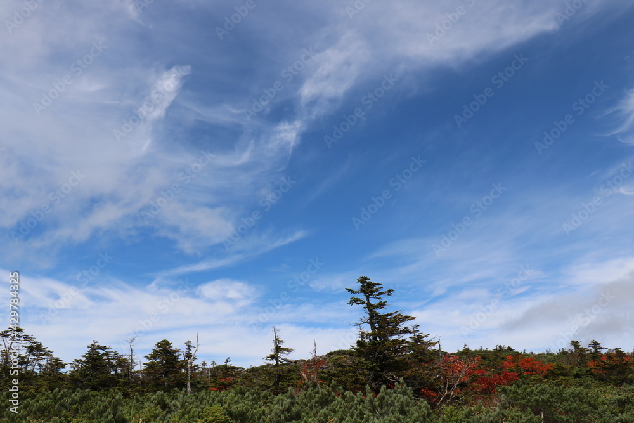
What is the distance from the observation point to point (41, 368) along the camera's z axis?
168 feet

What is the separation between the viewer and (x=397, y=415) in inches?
441

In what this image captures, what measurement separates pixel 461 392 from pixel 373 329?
6.91 metres

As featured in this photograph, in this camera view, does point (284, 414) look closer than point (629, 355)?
Yes

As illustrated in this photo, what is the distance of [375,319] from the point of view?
23.3 m

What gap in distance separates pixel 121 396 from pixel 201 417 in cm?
700

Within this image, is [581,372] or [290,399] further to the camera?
[581,372]

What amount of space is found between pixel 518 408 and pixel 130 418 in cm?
1605

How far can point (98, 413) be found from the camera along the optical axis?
43.9 feet

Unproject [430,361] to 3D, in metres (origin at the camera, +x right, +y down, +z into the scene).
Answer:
(8.30, 10.97, 24.69)

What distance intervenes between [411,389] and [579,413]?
29.3 ft

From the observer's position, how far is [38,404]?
1409 cm

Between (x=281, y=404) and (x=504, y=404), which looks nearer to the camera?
(x=281, y=404)

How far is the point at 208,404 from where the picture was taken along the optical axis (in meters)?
14.4

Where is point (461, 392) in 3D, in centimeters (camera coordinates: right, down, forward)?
(953, 1193, 2223)

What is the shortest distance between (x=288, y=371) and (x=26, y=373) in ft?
97.3

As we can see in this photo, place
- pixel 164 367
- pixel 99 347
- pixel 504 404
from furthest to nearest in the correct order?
pixel 99 347, pixel 164 367, pixel 504 404

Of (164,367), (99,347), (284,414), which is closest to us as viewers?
(284,414)

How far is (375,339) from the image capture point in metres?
22.6

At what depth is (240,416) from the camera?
12461 mm

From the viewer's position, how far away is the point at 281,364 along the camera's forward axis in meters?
36.3

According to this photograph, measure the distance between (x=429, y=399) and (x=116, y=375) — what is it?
34.7 meters

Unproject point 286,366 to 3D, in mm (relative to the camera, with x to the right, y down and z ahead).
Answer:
(-3360, 16902, 36781)
